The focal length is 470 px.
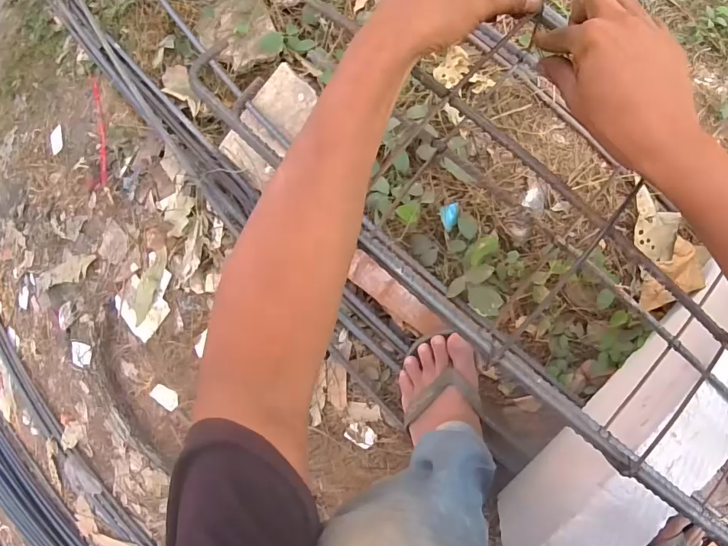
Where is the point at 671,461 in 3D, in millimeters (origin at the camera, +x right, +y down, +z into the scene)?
(291, 187, 360)

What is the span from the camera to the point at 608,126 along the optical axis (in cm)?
24.1

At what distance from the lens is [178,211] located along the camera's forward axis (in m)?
0.74

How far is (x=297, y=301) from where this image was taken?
0.28 m

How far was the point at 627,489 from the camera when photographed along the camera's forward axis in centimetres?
37.1

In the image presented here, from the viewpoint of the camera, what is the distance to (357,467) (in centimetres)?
66.2

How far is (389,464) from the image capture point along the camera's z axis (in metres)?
0.65

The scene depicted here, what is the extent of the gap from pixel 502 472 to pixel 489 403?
0.339ft

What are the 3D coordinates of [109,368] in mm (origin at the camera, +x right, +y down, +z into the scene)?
(-481, 161, 767)

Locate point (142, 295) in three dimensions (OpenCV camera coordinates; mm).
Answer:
(-382, 33, 738)

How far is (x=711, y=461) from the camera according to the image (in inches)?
13.80

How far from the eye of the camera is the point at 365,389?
2.131ft

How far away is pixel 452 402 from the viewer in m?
0.56
